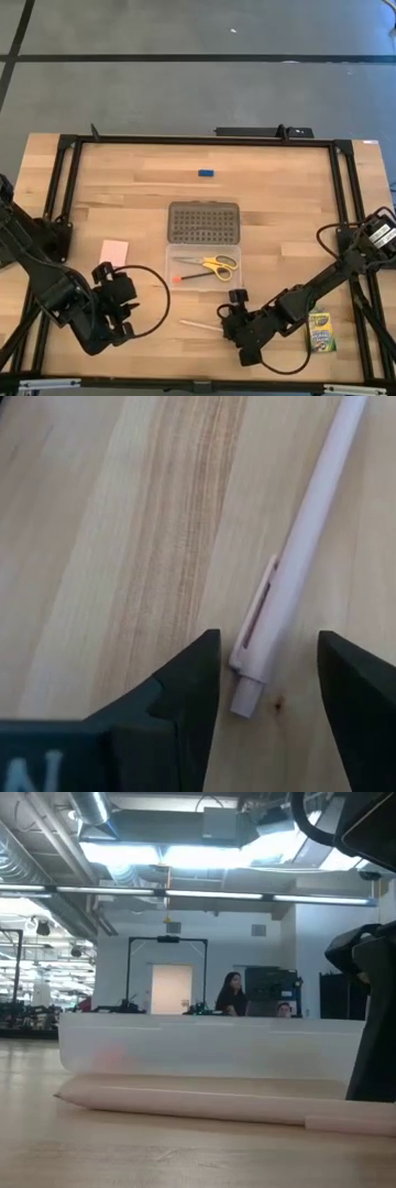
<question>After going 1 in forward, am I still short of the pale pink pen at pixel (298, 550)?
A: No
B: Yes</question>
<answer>A: No</answer>
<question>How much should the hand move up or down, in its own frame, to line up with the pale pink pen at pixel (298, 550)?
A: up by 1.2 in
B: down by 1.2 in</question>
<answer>A: up by 1.2 in</answer>
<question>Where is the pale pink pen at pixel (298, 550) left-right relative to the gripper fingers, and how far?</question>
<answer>Right by 0.3 in.</answer>
